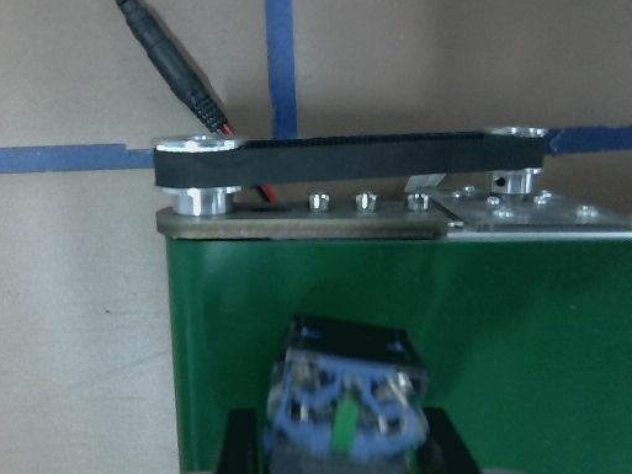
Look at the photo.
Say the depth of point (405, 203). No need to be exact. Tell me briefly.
From where the picture was taken, point (405, 203) is about 169 millimeters away.
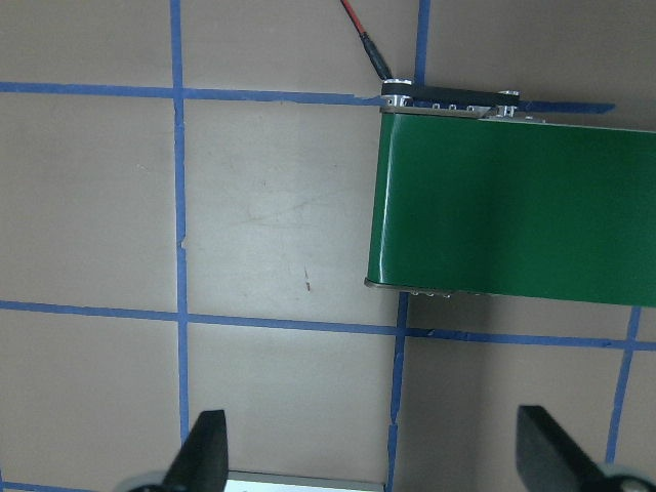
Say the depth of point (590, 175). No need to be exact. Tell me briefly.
From where the picture was taken, point (590, 175) is about 400 millimeters away.
